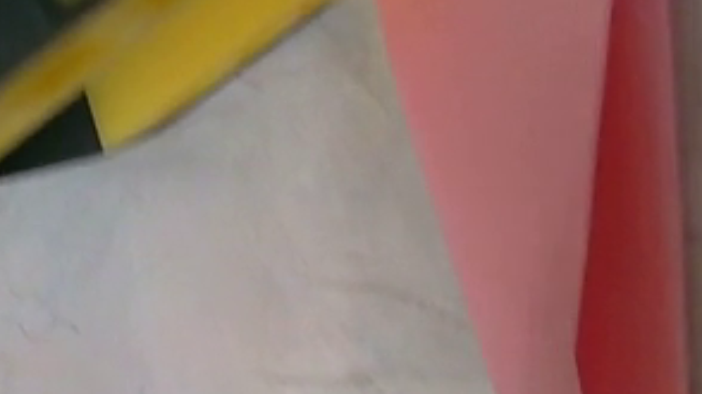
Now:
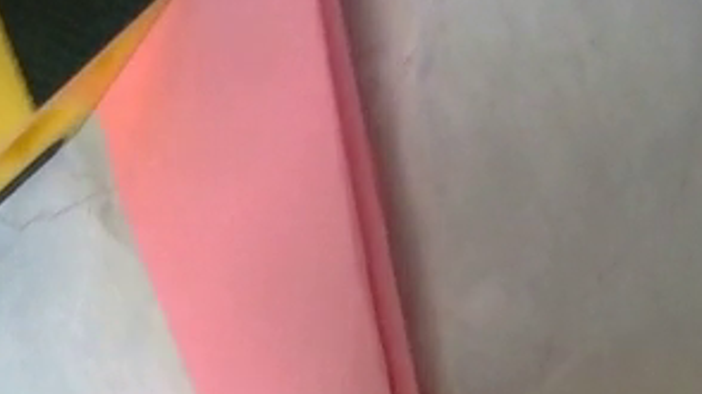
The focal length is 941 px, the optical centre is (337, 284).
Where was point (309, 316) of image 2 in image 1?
[577, 162]
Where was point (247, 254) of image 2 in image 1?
[518, 106]
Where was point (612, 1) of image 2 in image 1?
out of view
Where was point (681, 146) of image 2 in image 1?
out of view
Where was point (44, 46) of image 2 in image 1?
out of view
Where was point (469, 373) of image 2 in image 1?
out of view
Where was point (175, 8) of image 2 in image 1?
out of view
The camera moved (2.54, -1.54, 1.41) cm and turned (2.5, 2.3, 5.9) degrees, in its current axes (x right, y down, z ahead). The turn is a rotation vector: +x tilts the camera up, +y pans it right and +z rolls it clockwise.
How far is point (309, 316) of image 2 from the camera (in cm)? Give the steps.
Same point in image 1: (577, 162)
Lens distortion: small
Without the rotation = (577, 162) rotated by (-2.5, -2.3, -5.9) degrees = (525, 183)
Parallax in x = 525 - 309 = 216 px
Pixels from centre = 525 - 337 = 188 px
Depth = (focal length · move right - pixels from centre · move ahead) / parallax = (941 · 2.54 - 188 · 1.41) / 216 = (2390.14 - 265.08) / 216 = 2125.06 / 216 = 9.8 cm
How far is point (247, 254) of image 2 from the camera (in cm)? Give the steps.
Same point in image 1: (518, 106)
Lens distortion: small
Without the rotation = (518, 106) rotated by (-2.5, -2.3, -5.9) degrees = (461, 134)
Parallax in x = 461 - 247 = 214 px
Pixels from centre = 461 - 337 = 124 px
Depth = (focal length · move right - pixels from centre · move ahead) / parallax = (941 · 2.54 - 124 · 1.41) / 214 = (2390.14 - 174.84) / 214 = 2215.3 / 214 = 10.4 cm
